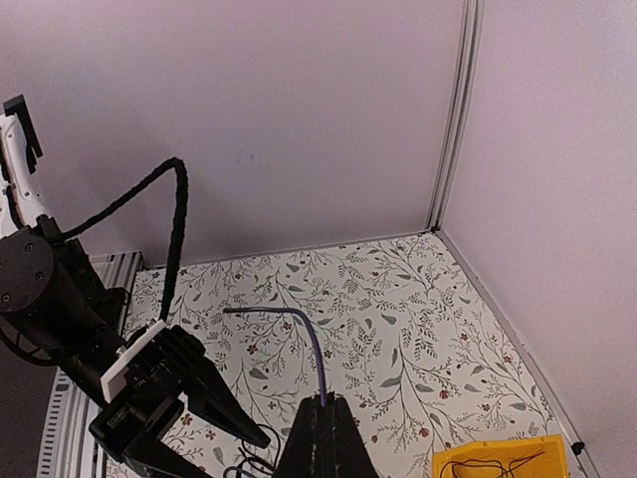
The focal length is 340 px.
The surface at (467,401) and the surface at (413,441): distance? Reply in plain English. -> The surface at (413,441) lies at a distance from the surface at (467,401) of about 11.3 centimetres.
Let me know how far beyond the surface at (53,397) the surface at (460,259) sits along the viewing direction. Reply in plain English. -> The distance from the camera to the surface at (460,259) minus the distance to the surface at (53,397) comes out to 32.3 centimetres.
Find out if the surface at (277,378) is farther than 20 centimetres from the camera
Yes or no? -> Yes
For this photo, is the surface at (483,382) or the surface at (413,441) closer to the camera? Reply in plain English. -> The surface at (483,382) and the surface at (413,441) differ in depth, and the closer of them is the surface at (413,441).
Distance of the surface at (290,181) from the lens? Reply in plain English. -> The distance between the lens and the surface at (290,181) is 70.7 centimetres.
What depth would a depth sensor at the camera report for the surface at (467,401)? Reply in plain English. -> From the viewpoint of this photo, the surface at (467,401) is 45.8 centimetres away.
